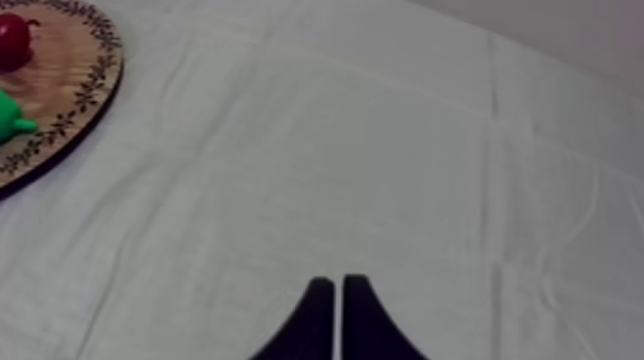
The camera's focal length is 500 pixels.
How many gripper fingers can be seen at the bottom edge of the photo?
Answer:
Two gripper fingers can be seen.
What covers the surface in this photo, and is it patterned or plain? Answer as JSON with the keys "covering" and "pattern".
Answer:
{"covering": "cloth", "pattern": "plain"}
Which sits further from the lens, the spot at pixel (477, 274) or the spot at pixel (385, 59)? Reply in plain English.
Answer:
Comparing the spot at pixel (477, 274) and the spot at pixel (385, 59), the more distant object is the spot at pixel (385, 59).
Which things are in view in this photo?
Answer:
In view are a round wooden board with a dark leafy border, a red fruit-like item and a green item on it, a pale cloth, and the dark tips of a gripper.
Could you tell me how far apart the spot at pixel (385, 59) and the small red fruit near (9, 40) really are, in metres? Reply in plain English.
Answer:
Going straight from the spot at pixel (385, 59) to the small red fruit near (9, 40) covers 0.365 m.
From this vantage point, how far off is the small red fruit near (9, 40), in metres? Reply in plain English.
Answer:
From the lens, the small red fruit near (9, 40) is about 0.363 m away.
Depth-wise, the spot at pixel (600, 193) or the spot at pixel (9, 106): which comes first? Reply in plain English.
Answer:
Between the spot at pixel (600, 193) and the spot at pixel (9, 106), the one closer to the camera is the spot at pixel (9, 106).
